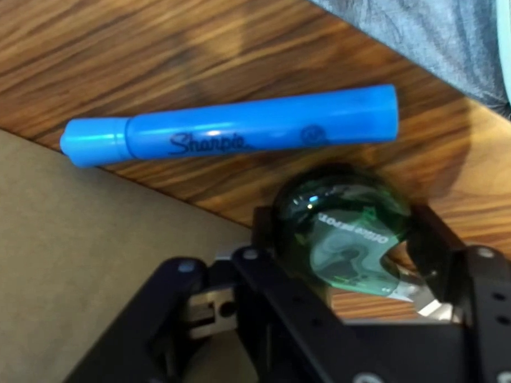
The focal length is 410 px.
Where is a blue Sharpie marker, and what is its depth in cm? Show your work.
Position in the image: (253, 122)
Endpoints: (60, 149), (398, 111)
Size in pixels = sqrt((398 - 60)^2 + (149 - 111)^2) = 340 px
True size: about 11.9 cm
Distance from the camera = focal length * true size / size in pixels = 410 * 11.9 / 340 = 14.3 cm
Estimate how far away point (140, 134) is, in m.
0.142
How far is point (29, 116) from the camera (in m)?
0.160
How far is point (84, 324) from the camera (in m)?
0.118
